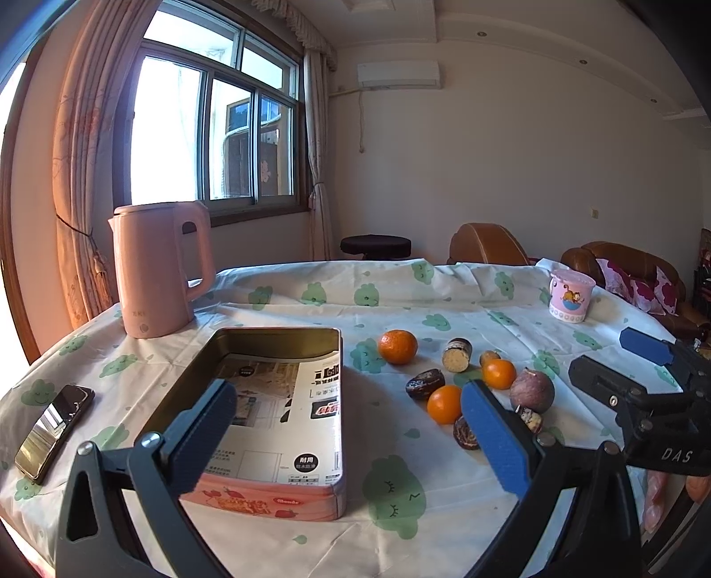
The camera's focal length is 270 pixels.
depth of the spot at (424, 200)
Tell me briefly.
About 93.0 in.
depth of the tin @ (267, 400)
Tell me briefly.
About 9.9 in.
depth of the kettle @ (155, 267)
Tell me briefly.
About 13.5 in.
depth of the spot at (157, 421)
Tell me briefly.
About 6.3 in.
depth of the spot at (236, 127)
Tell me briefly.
About 57.5 in.
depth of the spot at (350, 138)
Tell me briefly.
About 91.3 in.
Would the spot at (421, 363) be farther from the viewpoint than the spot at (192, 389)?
Yes
